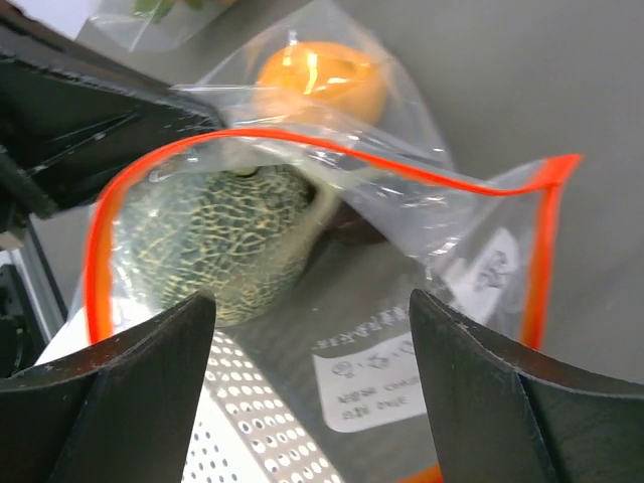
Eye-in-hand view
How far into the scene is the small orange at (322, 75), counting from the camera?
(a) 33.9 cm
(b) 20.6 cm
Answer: b
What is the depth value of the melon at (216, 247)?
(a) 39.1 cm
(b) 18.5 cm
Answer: b
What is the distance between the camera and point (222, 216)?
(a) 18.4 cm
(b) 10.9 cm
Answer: a
